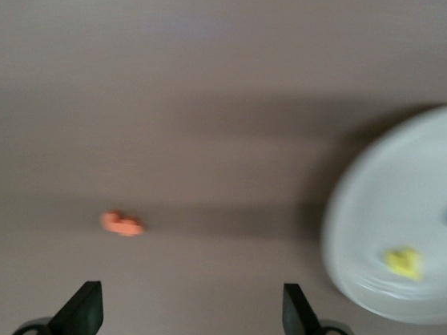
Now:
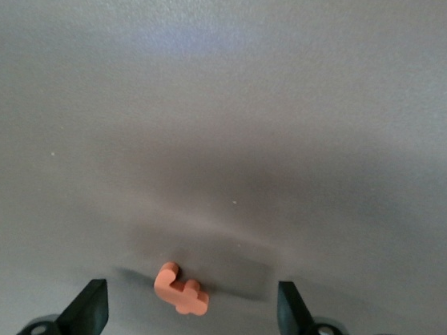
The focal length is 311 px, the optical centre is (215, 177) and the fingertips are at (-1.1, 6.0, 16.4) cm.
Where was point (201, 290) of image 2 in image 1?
[138, 220]
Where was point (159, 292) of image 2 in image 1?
[104, 227]
